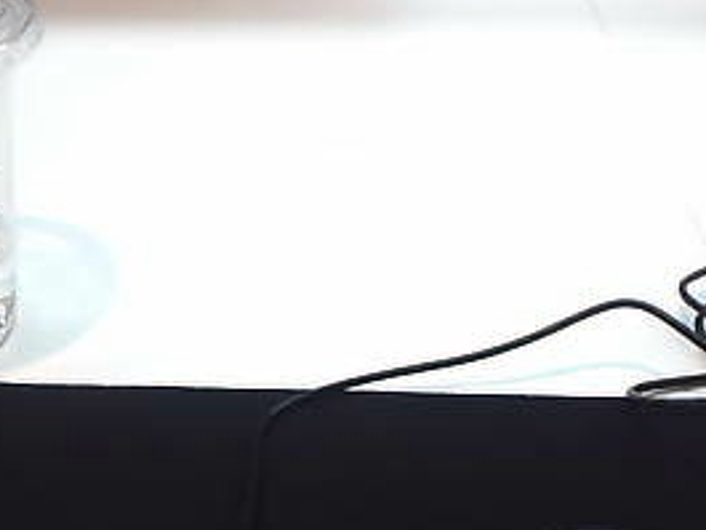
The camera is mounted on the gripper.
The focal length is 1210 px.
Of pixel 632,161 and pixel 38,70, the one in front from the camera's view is pixel 632,161.
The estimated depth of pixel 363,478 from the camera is 32.4 centimetres.
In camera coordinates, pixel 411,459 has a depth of 33.1 centimetres.
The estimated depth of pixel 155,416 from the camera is 34.4 centimetres.
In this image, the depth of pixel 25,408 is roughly 34.5 centimetres.
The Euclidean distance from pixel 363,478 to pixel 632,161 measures 22.9 centimetres.
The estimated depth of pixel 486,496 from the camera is 31.9 centimetres.
